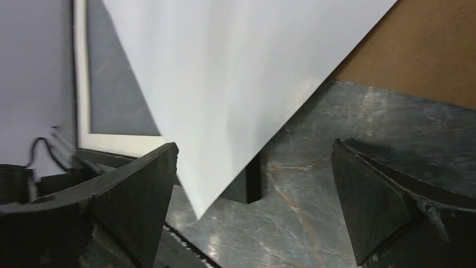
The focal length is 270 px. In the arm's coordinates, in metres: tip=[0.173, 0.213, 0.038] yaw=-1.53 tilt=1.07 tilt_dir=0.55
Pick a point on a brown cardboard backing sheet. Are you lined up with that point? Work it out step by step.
Brown cardboard backing sheet: at (441, 53)
Going straight down, the gripper lands at: (289, 143)
Error right in the image ~ 0.082 m
Error up in the image ~ 0.046 m
Image right, in the arm's axes = (cos(yaw), sin(yaw)) = (cos(-1.53), sin(-1.53)) = (0.041, -0.999)
Image up, in the arm's axes = (-sin(yaw), cos(yaw)) = (0.999, 0.041)
Move = error right * image right + error up * image up = 0.082 * (0.041, -0.999) + 0.046 * (0.999, 0.041) = (0.049, -0.080) m
Target = tip + move = (0.173, 0.213) + (0.049, -0.080) = (0.222, 0.133) m
Distance to move = sqrt(0.049**2 + (-0.080)**2) = 0.094 m
Lined up (within 0.02 m)? 0.094 >= 0.02, so no
